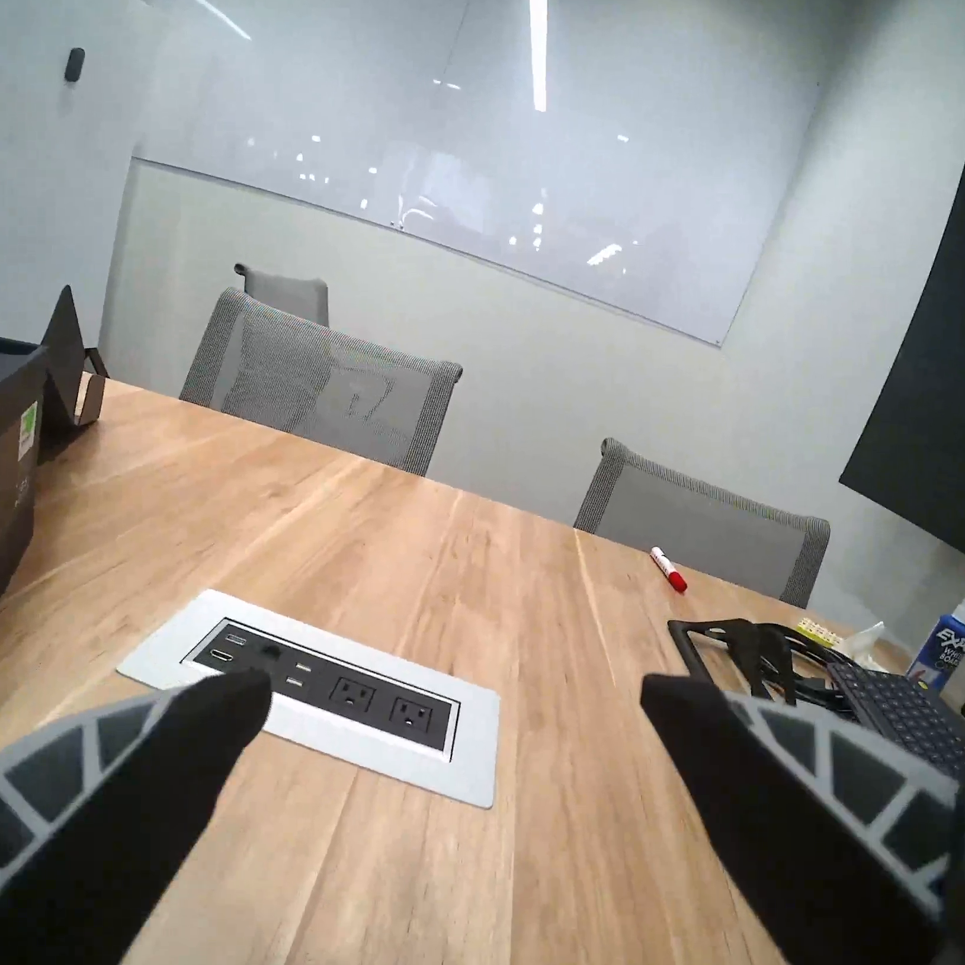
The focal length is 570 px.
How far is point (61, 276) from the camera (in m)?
2.15
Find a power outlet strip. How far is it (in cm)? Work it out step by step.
Location: (402, 720)
Edges: (156, 630), (496, 753)
Apparent size = sqrt((496 - 156)^2 + (753 - 630)^2) = 362 px
Physical size ≈ 24.8 cm
Depth = focal length * physical size / apparent size = 570 * 24.8 / 362 = 39.0 cm
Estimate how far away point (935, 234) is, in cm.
111.3
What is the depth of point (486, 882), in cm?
28.8
